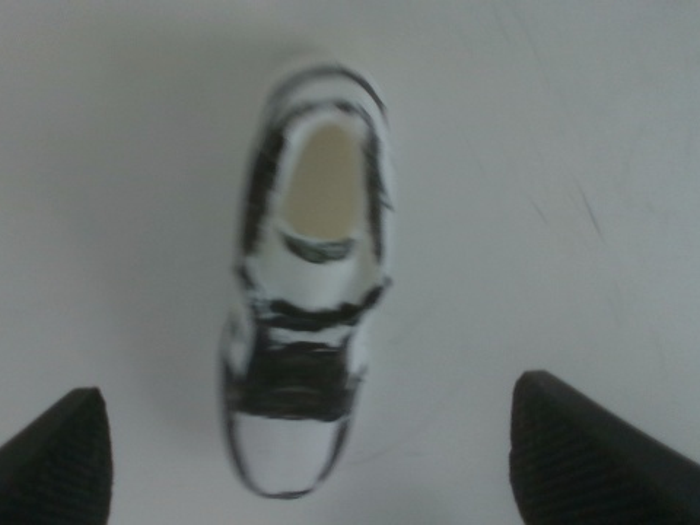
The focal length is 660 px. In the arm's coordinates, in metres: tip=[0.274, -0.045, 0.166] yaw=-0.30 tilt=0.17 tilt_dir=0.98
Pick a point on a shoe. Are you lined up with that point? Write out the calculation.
Shoe: pixel (311, 261)
Spot straight below the gripper: (291, 295)
Offset right in the picture ~ 0.007 m
Offset up in the picture ~ 0.012 m
Picture right, in the arm's axes = (cos(yaw), sin(yaw)) = (cos(-0.30), sin(-0.30)) = (0.955, -0.296)
Picture up, in the arm's axes = (-sin(yaw), cos(yaw)) = (0.296, 0.955)
Move = offset right * picture right + offset up * picture up = 0.007 * (0.955, -0.296) + 0.012 * (0.296, 0.955) = (0.010, 0.009) m
Target = tip + move = (0.274, -0.045) + (0.010, 0.009) = (0.284, -0.036) m
Distance to move = sqrt(0.010**2 + 0.009**2) = 0.013 m
Lined up (within 0.02 m)? 0.013 < 0.02, so yes
